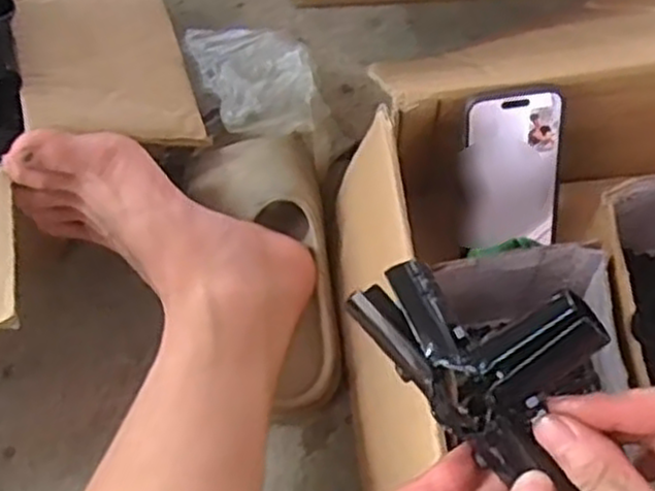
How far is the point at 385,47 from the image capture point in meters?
0.751

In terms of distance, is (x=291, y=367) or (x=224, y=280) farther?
(x=291, y=367)

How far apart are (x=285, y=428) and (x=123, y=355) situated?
0.146m

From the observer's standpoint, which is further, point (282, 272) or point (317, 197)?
point (317, 197)

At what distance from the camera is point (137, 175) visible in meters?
0.517

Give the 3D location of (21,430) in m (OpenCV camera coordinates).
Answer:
(-0.226, 0.137, 0.568)

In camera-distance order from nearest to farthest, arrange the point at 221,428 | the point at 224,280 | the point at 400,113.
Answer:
1. the point at 221,428
2. the point at 224,280
3. the point at 400,113

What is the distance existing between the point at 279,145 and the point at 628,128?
10.55 inches

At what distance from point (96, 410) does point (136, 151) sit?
0.665 feet

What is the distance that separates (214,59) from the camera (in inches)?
25.58

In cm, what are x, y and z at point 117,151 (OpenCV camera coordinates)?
(-14.2, -6.4, 52.0)

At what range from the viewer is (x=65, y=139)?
506 mm

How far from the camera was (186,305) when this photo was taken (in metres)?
0.485

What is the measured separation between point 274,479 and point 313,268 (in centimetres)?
15.3

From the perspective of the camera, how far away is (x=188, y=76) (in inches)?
25.15

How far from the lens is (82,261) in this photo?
648 millimetres

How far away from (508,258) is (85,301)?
1.108ft

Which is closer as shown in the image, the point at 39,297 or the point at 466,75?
the point at 466,75

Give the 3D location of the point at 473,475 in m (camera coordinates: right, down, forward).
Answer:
(0.063, 0.098, 0.335)

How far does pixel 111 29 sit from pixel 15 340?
26.0 cm

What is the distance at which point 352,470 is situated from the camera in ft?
1.838

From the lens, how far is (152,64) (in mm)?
621

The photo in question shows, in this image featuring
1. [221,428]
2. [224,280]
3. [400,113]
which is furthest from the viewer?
[400,113]
